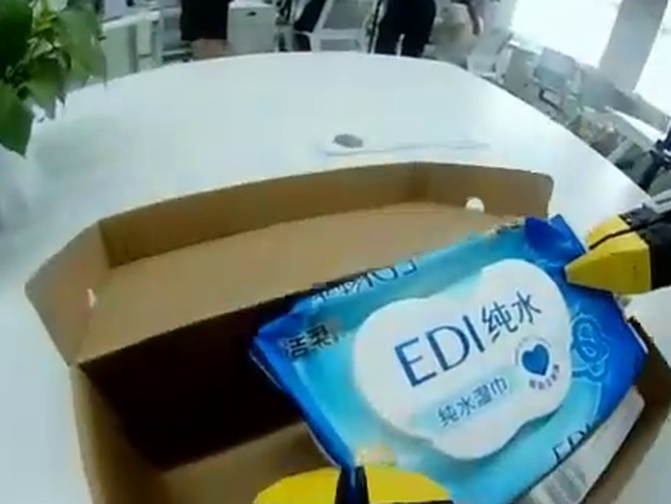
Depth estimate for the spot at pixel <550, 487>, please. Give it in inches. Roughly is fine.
5
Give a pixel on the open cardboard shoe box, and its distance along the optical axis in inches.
<135, 265>, 9 inches
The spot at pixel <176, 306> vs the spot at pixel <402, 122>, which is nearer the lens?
spot at pixel <176, 306>
